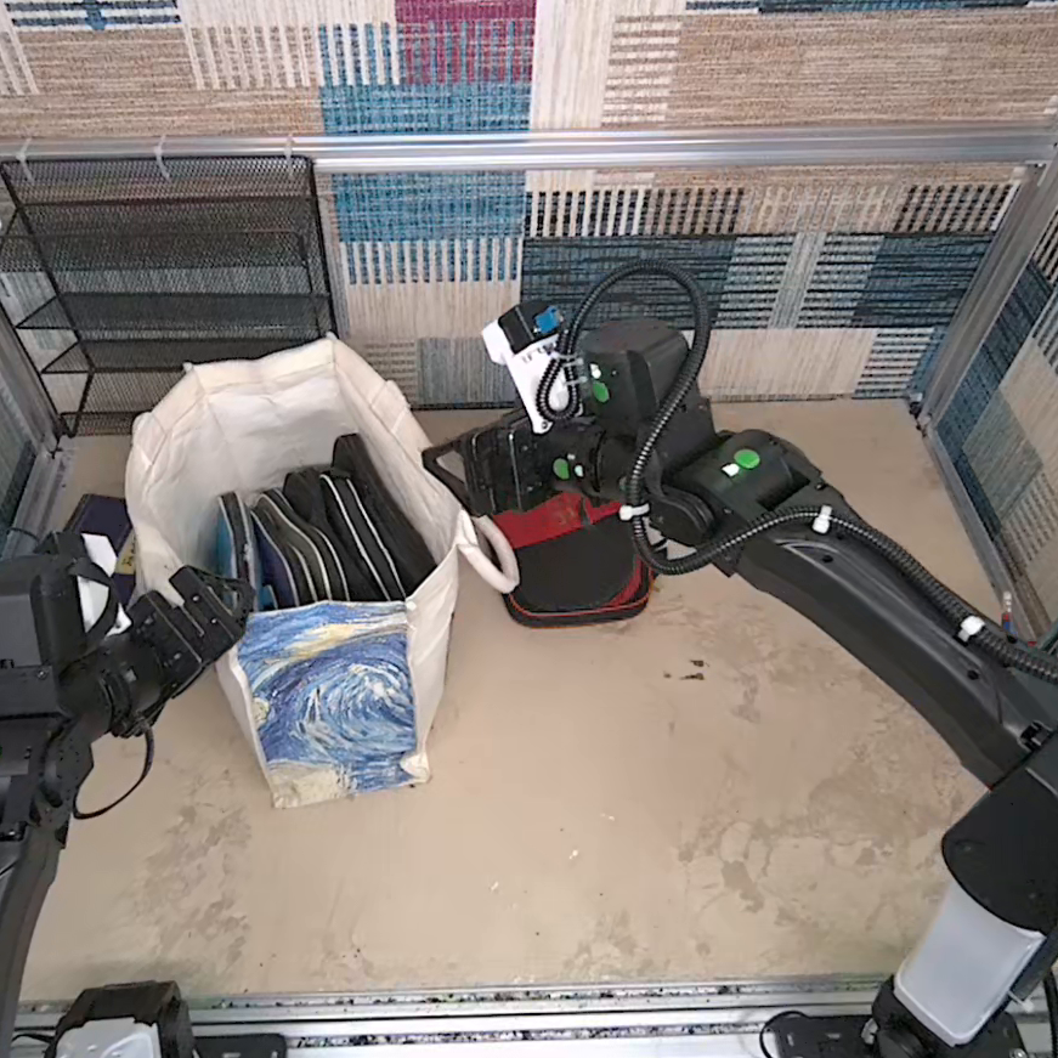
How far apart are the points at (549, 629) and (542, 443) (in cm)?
37.1
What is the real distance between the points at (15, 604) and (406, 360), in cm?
75.7
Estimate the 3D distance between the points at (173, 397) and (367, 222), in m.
0.327
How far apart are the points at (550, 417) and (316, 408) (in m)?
0.350
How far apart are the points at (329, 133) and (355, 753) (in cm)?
62.8
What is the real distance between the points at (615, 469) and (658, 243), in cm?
54.9
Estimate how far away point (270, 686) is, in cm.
77.3
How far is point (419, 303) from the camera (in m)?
1.141
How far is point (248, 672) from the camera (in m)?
0.748
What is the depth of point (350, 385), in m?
0.899
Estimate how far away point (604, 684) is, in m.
0.985
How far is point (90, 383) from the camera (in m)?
1.161
